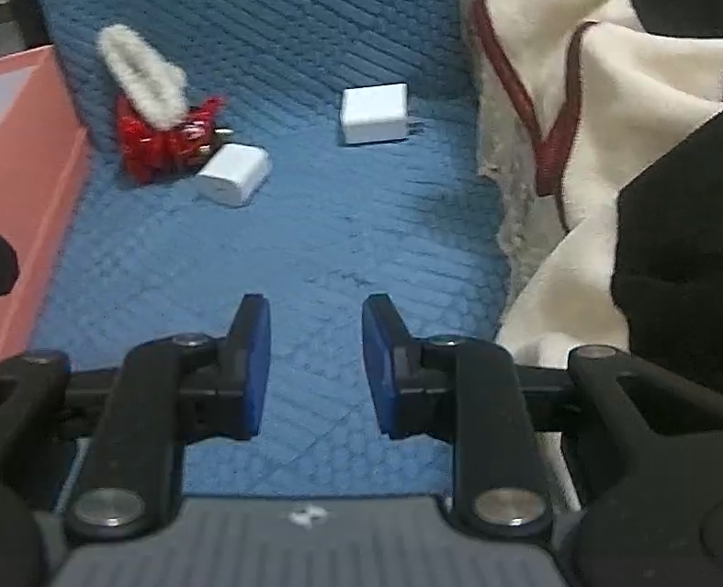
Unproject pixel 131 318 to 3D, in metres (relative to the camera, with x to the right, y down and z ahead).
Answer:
(-0.161, 0.021, 0.462)

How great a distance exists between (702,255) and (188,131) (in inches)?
16.62

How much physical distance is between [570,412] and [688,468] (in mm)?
29

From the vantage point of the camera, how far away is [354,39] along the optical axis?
54.5 cm

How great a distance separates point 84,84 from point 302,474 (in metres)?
0.402

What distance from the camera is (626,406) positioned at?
0.263 ft

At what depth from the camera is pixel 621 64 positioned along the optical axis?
28.4cm

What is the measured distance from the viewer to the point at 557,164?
0.322m

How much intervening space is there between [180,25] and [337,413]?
358mm

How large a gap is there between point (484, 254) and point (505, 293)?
39 mm

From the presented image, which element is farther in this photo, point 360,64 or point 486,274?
point 360,64

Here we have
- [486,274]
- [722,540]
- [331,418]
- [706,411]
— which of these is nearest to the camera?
[722,540]

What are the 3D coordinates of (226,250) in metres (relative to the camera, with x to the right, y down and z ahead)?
(-0.100, -0.031, 0.497)

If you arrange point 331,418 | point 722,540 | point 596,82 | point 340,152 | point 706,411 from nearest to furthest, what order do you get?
point 722,540
point 706,411
point 596,82
point 331,418
point 340,152

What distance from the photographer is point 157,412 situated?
0.259 ft

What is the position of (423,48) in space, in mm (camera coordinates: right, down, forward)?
(55, -207, 550)

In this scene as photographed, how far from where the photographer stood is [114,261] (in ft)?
1.638

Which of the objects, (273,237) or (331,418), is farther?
(273,237)

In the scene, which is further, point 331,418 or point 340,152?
point 340,152

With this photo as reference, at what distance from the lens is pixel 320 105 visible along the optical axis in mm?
585

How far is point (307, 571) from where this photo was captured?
0.181 ft

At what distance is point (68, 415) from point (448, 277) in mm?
375

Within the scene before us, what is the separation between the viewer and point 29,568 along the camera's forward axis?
5.0 centimetres
